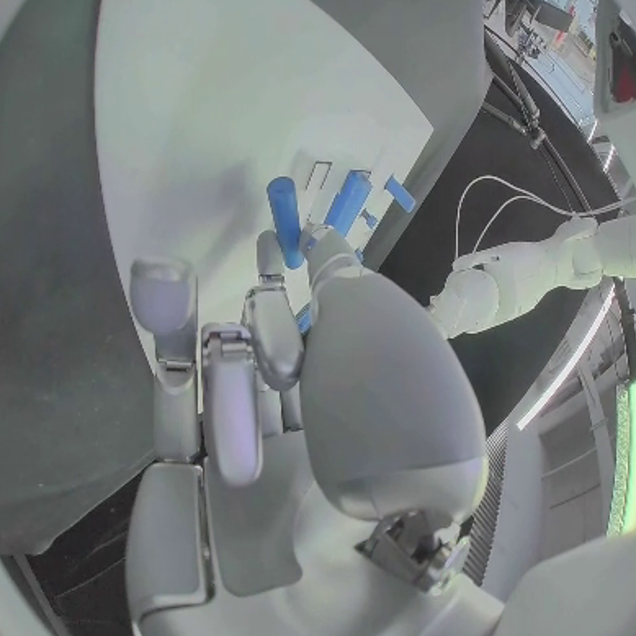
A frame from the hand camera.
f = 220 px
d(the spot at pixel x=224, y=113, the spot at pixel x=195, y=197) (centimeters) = 4
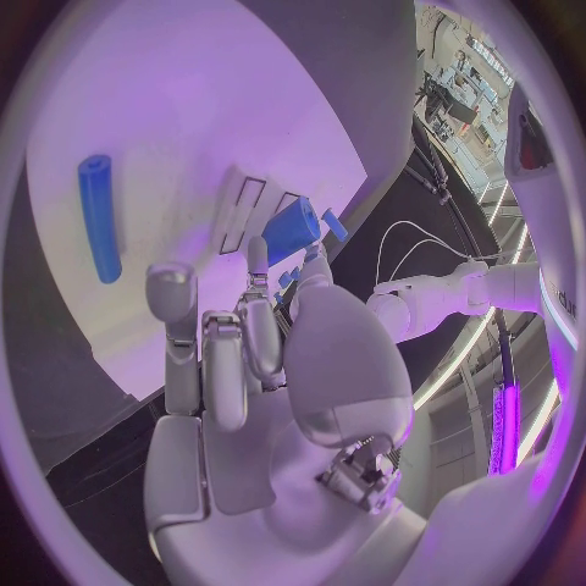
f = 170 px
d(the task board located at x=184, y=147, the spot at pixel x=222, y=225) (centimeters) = 6
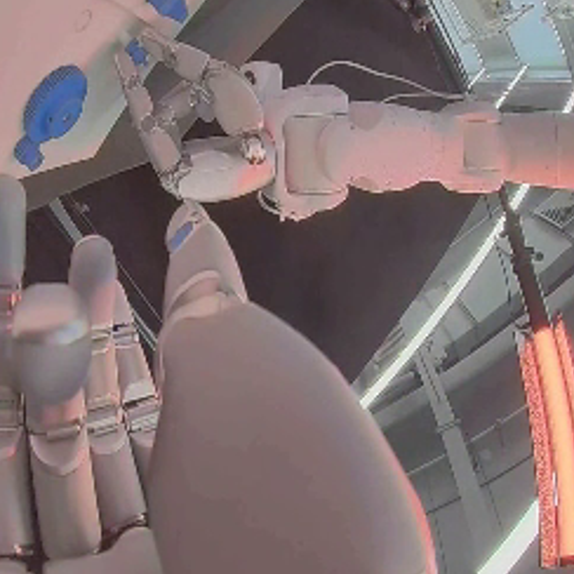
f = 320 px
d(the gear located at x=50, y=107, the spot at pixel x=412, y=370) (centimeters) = 325
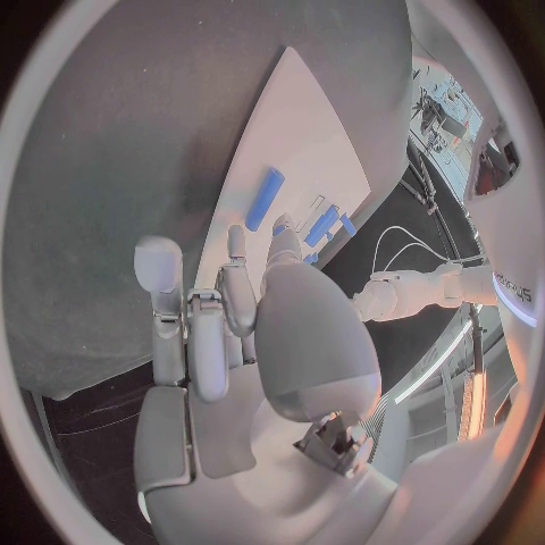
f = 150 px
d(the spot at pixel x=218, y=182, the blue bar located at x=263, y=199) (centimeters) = 4
